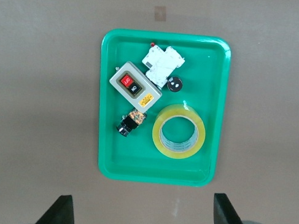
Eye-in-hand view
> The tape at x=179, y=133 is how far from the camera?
21.5 inches
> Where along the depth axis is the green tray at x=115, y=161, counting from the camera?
22.5 inches
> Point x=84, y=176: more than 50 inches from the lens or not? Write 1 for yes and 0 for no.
0
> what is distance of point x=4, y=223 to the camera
25.1 inches
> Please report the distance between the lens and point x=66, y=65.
20.7 inches
